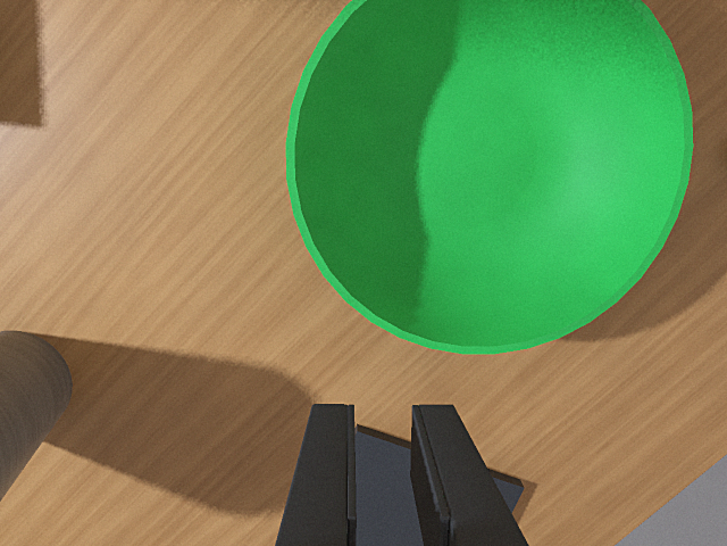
Which is nearer in depth, the spot at (703, 454) or the spot at (638, 92)?

The spot at (638, 92).

Which is nearer in depth, the spot at (360, 506) or the spot at (219, 113)?

The spot at (219, 113).

The spot at (574, 276) is how far from the bowl @ (489, 163)? Roughly is fine. Spell it out.

Fifty-six millimetres.

Based on this photo, what's the distance between the spot at (638, 92) and the spot at (354, 247)? Roughly is fine. Spell it out.

One hundred sixteen millimetres.

Estimate how far from the lens the bowl @ (489, 163) is. Roughly is fine. Spell it out.

Two hundred forty-three millimetres.

distance from camera to the spot at (453, 188)? Roughly is fine. Spell it out.

Two hundred forty-five millimetres.

Is the spot at (354, 247) more distant from the camera than 300 millimetres? Return a boolean.

False

What is the true 3D distance from the spot at (703, 454) to the spot at (453, 188)? Roughly is fine. Spell it out.

One hundred seventy-four millimetres.

